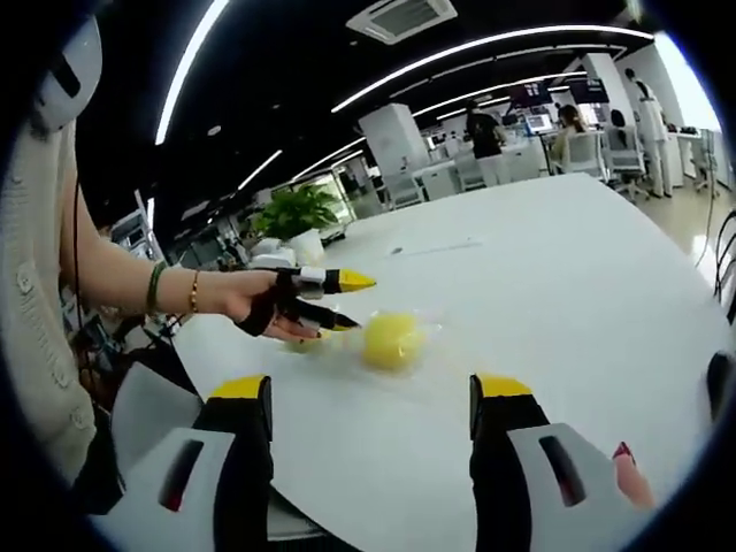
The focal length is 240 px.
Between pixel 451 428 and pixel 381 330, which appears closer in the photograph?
pixel 451 428

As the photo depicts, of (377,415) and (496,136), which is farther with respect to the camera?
(496,136)

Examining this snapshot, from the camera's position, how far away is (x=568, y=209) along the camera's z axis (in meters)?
0.450

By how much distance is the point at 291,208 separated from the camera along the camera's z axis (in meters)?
0.880

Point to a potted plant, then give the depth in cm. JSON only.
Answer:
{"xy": [293, 220], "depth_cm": 88.7}

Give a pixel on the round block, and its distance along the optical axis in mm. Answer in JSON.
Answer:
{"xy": [390, 343], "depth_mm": 287}

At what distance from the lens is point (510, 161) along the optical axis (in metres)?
2.341

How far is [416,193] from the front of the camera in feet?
10.904

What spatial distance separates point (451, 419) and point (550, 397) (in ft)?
0.329

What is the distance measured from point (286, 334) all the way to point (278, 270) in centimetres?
9.1

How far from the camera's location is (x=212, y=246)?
17.463 feet

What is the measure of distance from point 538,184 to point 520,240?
521 mm

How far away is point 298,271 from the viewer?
0.316 meters

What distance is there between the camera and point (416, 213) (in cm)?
101.2

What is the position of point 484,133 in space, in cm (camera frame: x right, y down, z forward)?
(129.1, -155.4, 218.7)

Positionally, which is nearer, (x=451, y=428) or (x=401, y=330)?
(x=451, y=428)

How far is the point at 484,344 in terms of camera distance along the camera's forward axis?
0.263 meters

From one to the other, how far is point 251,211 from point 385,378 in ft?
22.478

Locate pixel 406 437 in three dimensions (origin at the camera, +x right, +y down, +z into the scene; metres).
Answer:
(0.036, 0.162, 0.196)
